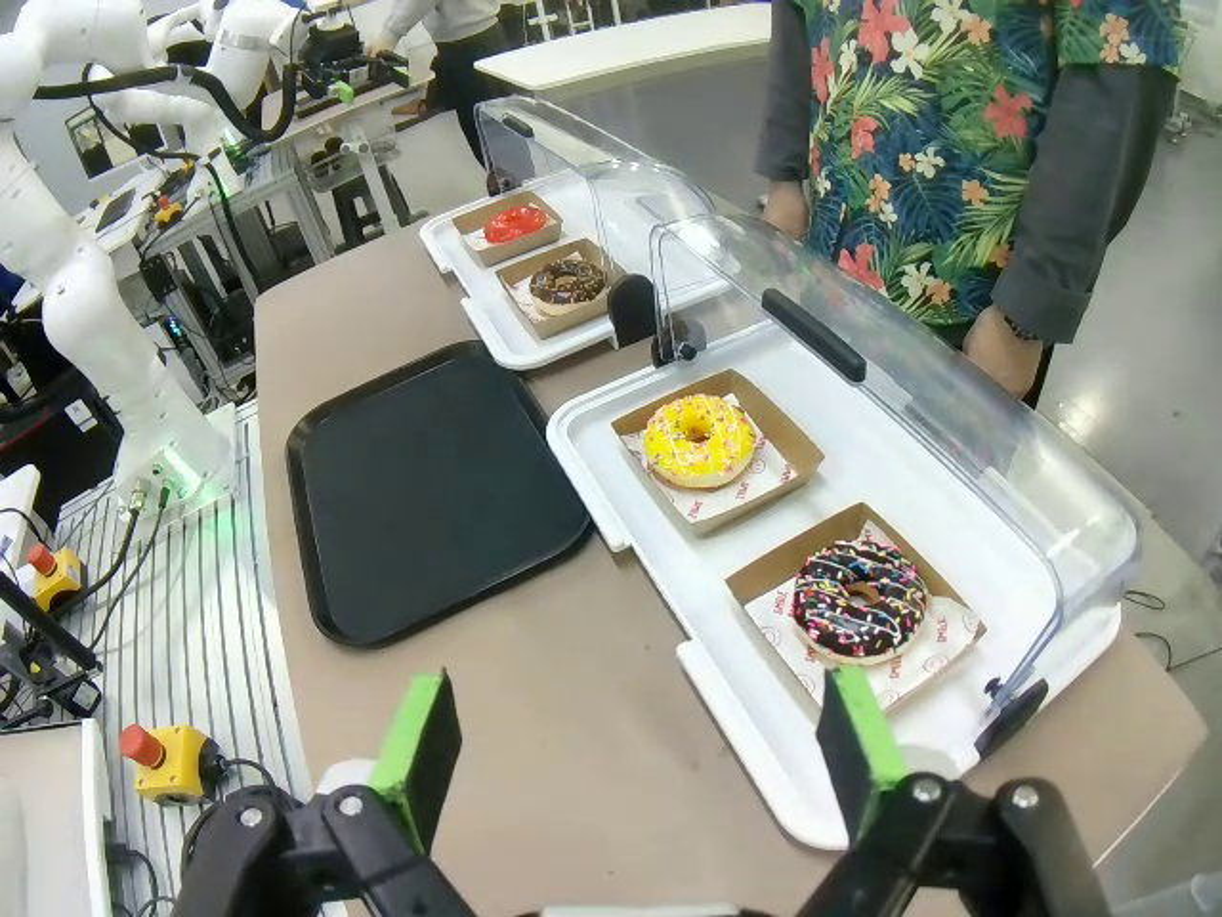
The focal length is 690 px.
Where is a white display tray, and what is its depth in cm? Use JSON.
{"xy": [875, 463], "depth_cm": 55.7}
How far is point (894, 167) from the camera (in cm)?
60.4
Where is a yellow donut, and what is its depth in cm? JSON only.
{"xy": [697, 438], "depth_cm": 58.2}
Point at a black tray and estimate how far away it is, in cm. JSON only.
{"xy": [434, 497], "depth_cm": 62.7}
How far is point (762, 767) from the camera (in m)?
0.38
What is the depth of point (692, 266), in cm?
61.4
